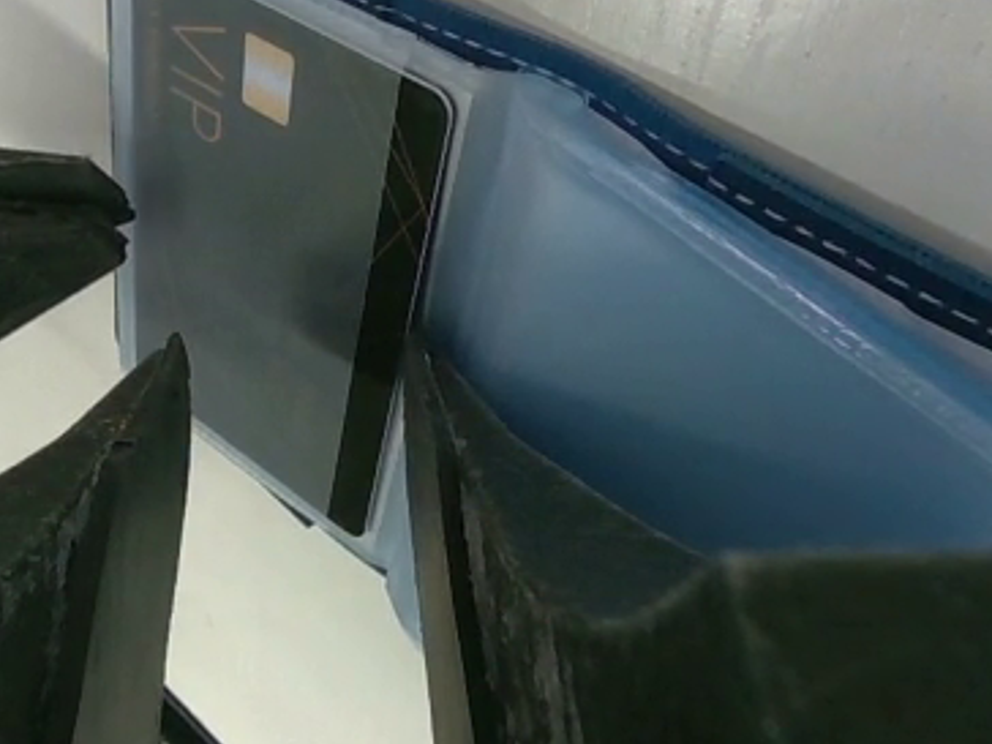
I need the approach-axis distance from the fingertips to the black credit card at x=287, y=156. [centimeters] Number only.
2.1

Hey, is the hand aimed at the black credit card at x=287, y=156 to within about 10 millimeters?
no

